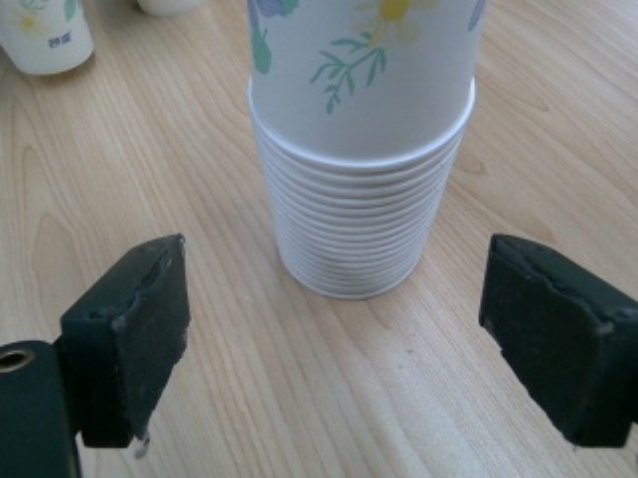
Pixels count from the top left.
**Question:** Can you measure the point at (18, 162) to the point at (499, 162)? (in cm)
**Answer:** Around 28.1 cm, point to point.

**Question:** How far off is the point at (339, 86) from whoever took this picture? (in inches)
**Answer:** It's about 4.1 in away.

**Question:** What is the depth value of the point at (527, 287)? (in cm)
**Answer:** Close to 8.3 cm.

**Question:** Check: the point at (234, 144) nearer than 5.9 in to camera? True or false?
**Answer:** False.

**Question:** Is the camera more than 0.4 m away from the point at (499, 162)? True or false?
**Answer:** False.

